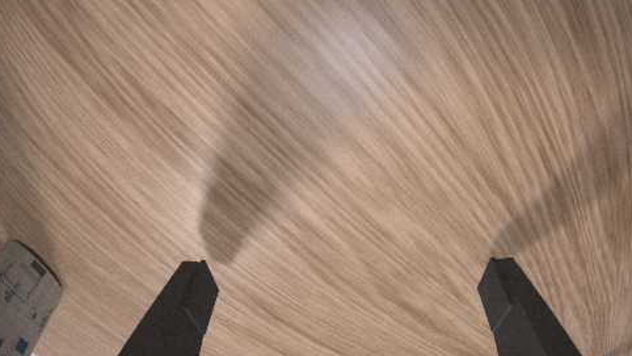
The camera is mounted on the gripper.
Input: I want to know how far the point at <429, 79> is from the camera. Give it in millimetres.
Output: Approx. 65mm
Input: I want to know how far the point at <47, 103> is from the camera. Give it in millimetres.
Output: Approx. 76mm
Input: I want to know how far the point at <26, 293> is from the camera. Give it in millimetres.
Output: Approx. 114mm
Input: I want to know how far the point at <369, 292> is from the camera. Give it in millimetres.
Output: Approx. 109mm
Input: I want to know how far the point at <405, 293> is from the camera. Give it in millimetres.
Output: Approx. 109mm
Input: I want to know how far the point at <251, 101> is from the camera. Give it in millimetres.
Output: Approx. 72mm
